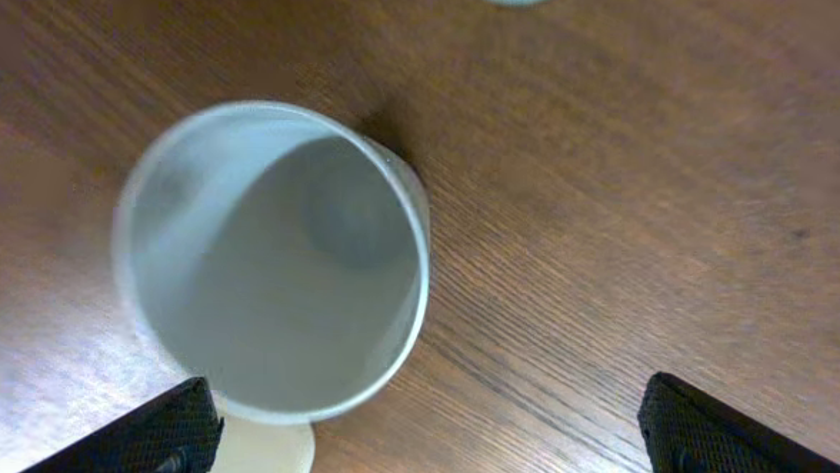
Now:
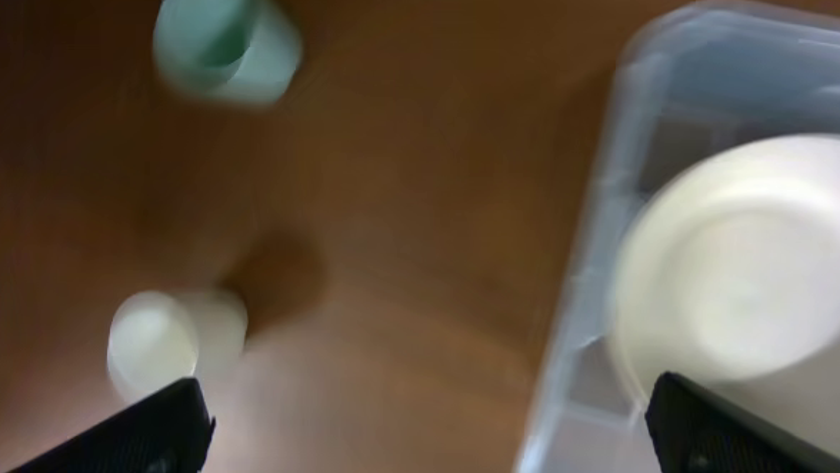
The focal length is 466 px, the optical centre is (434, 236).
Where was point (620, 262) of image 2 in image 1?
out of view
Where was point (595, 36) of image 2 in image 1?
out of view
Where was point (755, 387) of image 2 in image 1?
out of view
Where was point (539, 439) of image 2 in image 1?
out of view
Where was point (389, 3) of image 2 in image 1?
out of view
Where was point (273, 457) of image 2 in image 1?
out of view
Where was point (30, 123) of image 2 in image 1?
out of view
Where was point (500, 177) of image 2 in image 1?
out of view
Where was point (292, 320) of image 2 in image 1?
[405, 460]
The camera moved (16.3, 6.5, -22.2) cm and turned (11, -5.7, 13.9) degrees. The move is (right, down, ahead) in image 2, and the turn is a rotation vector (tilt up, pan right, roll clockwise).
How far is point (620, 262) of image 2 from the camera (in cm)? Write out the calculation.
Same point in image 1: out of view, so can't triangulate
Depth ≈ 30.1 cm
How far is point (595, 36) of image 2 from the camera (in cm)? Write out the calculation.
Same point in image 1: out of view, so can't triangulate
Depth ≈ 35.1 cm
